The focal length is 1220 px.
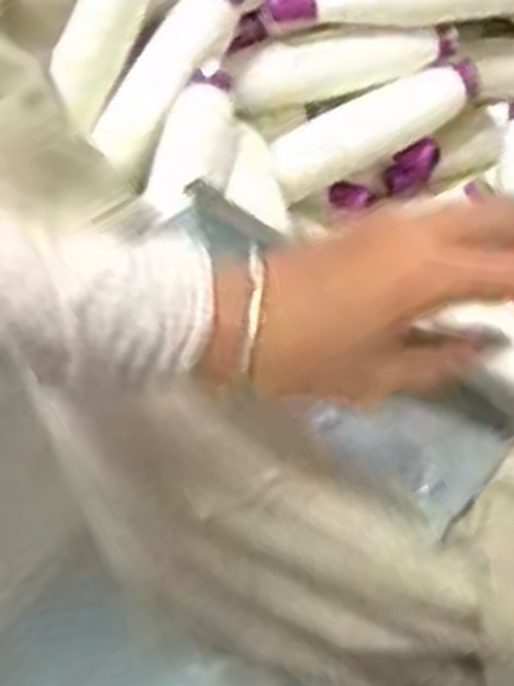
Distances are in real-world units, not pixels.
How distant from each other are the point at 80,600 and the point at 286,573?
0.822 m

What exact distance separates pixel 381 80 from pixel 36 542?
0.841 m

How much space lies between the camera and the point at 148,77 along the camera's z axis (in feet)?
2.066

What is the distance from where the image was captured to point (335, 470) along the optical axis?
521 millimetres

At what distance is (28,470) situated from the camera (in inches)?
54.97

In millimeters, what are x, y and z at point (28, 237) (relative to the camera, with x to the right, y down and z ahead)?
(-74, -35, 404)

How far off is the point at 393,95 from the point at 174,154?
14.0 centimetres

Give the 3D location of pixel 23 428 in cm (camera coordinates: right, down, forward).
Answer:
(-26.7, 9.8, 143.1)

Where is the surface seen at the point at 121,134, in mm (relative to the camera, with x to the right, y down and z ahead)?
(-69, -107, 626)

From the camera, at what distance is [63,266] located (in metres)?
0.406

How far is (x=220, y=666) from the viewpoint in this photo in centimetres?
127.2

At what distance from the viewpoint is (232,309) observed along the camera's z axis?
41.5 cm

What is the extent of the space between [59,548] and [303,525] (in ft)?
2.899

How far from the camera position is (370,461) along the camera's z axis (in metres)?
0.520

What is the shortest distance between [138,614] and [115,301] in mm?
940

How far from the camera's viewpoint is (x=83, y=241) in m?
0.422

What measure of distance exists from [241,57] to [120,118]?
8.2 cm

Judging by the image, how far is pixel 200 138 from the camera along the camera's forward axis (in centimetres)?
61.6
